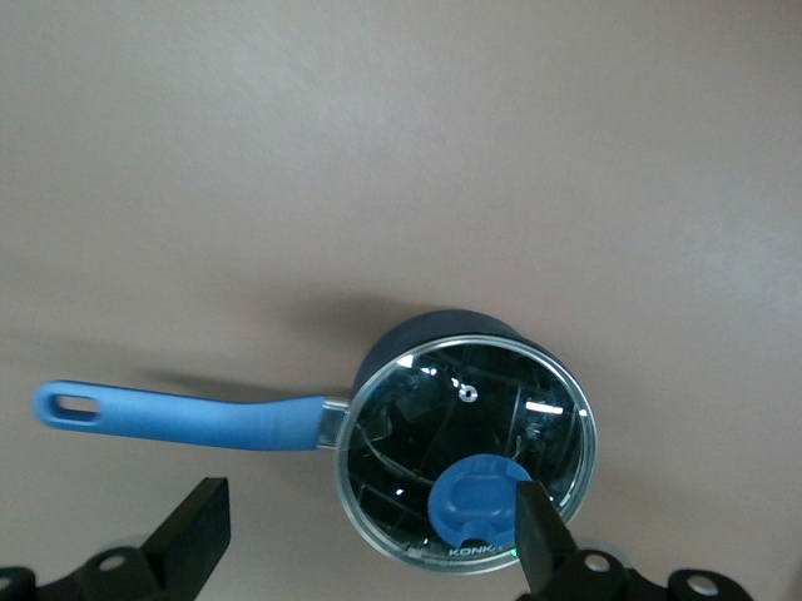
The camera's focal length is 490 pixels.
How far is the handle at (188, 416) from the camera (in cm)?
28.3
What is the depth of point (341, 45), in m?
0.335
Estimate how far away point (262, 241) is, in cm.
36.1
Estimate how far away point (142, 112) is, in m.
0.336
